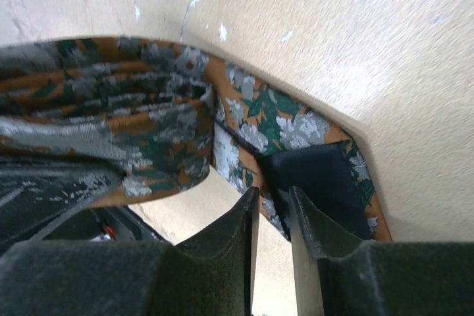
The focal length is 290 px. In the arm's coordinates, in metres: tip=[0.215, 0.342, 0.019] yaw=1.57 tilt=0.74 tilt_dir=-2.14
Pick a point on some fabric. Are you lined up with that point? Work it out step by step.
Fabric: pixel (139, 103)
Where the gripper would land, going straight down: (274, 191)
Gap right in the image ~ -0.061 m
Gap up in the image ~ 0.044 m
Image right, in the arm's axes = (cos(yaw), sin(yaw)) = (cos(1.57), sin(1.57)) = (0.001, 1.000)
Image up, in the arm's axes = (-sin(yaw), cos(yaw)) = (-1.000, 0.001)
Move = gap right * image right + gap up * image up = -0.061 * (0.001, 1.000) + 0.044 * (-1.000, 0.001) = (-0.044, -0.061) m
New position = tip + move = (0.215, 0.342) + (-0.044, -0.061) = (0.171, 0.281) m
Distance to move = sqrt((-0.044)**2 + (-0.061)**2) = 0.075 m
Lined up (within 0.02 m)? 0.075 >= 0.02, so no
